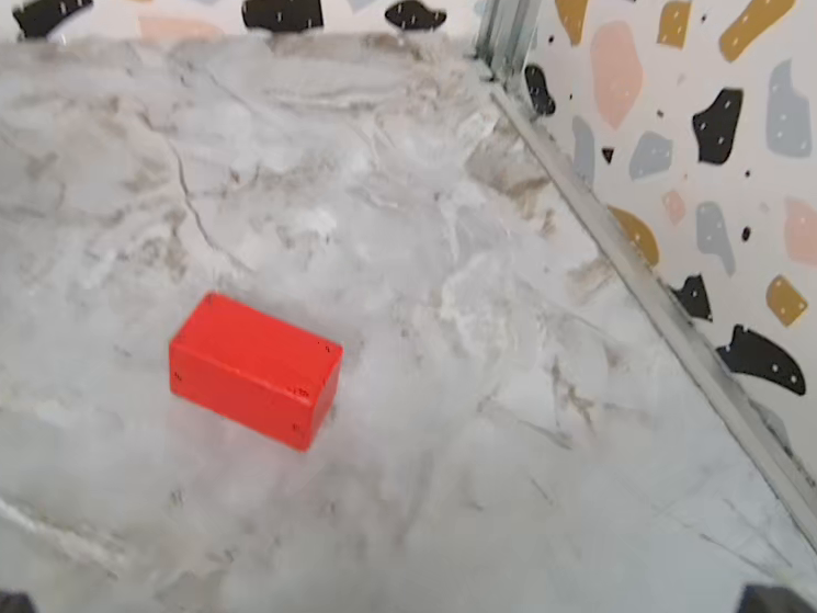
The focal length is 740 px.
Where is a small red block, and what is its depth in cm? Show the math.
Pixel: (256, 366)
Edge pixels: (175, 335), (331, 403)
Apparent size = √((331 - 175)² + (403 - 335)²) = 170 px
Real size ≈ 6.2 cm
Distance from the camera = focal length · real size / apparent size = 740 · 6.2 / 170 = 27.0 cm
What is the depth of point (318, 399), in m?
0.26
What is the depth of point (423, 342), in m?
0.33
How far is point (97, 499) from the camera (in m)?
0.25
